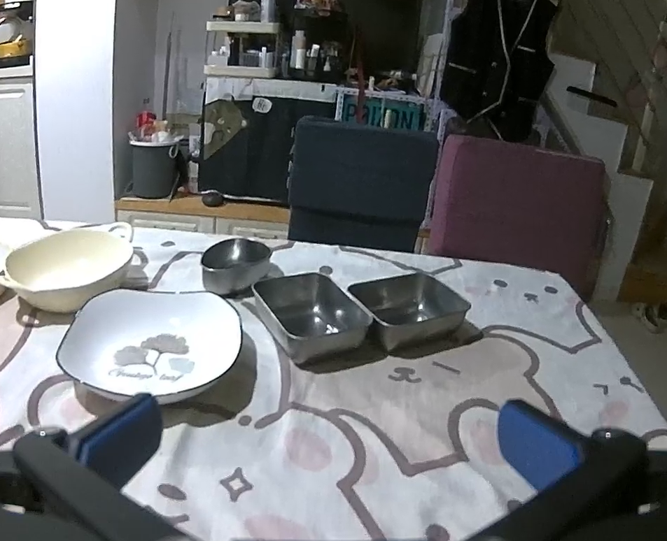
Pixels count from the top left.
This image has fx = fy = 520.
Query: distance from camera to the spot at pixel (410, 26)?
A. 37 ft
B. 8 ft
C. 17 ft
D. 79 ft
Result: B.
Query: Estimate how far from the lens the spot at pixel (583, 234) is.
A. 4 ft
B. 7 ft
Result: B.
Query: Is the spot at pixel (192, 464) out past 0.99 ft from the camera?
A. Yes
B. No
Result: A.
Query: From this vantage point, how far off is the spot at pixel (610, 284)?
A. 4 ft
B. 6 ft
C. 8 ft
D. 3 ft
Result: C.
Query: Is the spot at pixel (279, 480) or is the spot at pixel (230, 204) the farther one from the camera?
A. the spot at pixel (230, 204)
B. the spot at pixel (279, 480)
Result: A.
